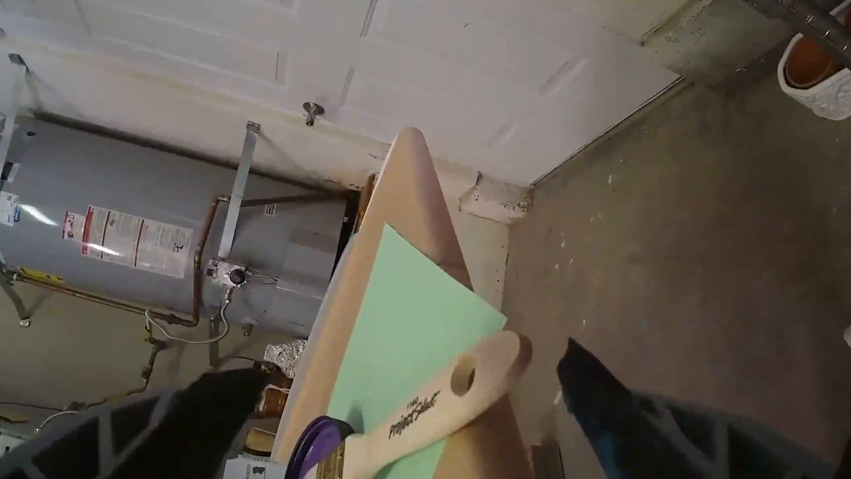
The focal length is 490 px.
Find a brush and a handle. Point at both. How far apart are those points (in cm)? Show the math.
Brush: pixel (337, 462), depth ~ 21.1 cm
Handle: pixel (488, 369), depth ~ 13.3 cm
Offset in the image plane ~ 8.2 cm
Depth offset = 21.1 - 13.3 = 7.8 cm
Straight-line distance = sqrt(offset in the image plane**2 + depth offset**2) = sqrt(8.2**2 + 7.8**2) = 11.3 cm
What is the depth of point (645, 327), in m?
1.126
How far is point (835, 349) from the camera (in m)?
0.683
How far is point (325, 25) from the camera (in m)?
1.204
